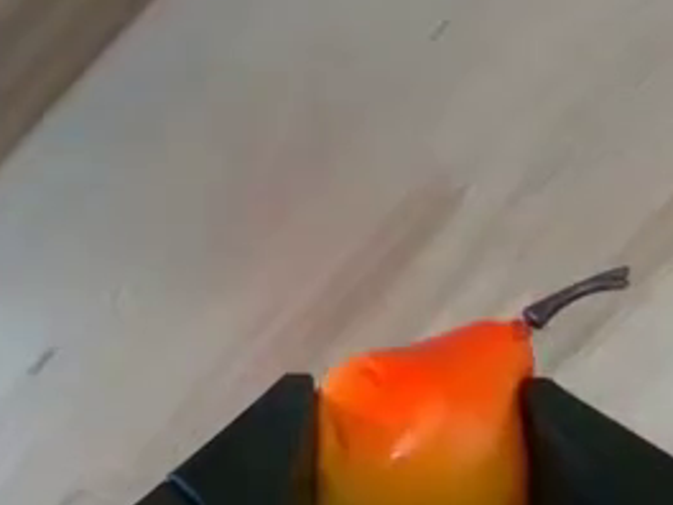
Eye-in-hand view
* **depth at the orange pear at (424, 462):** 87 mm.
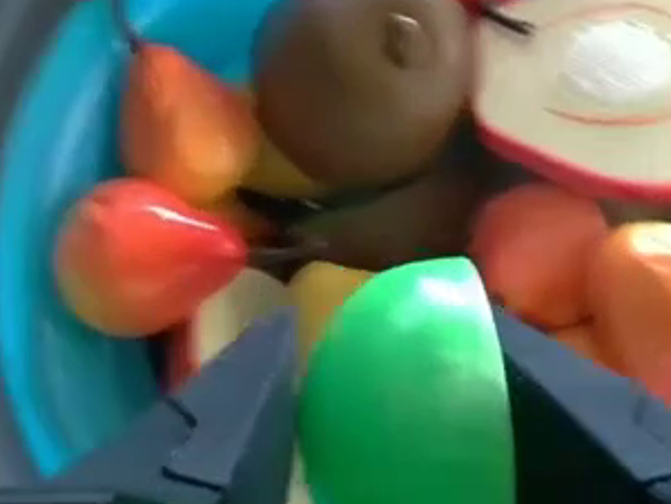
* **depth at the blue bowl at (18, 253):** 132 mm.
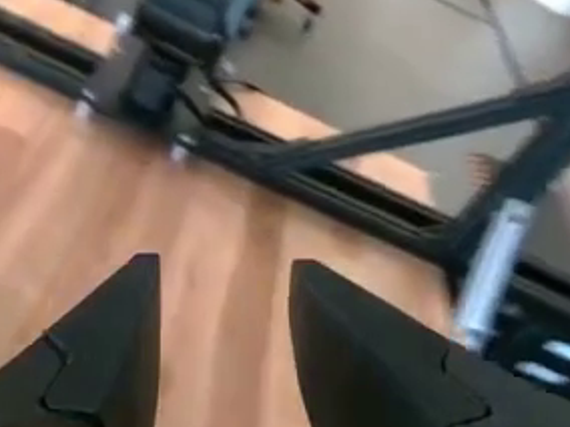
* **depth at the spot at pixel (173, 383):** 469 mm.
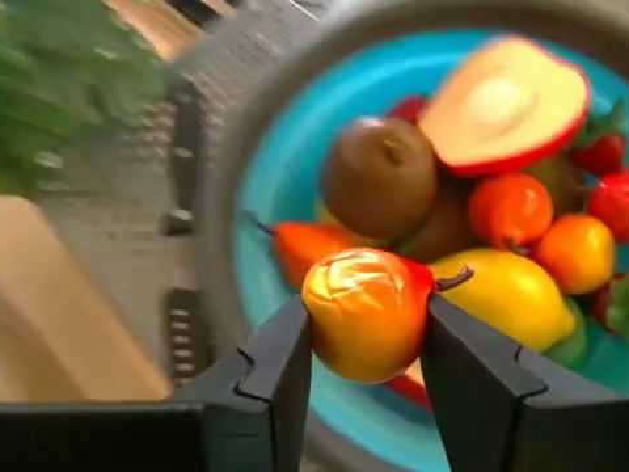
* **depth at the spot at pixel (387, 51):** 190 mm.
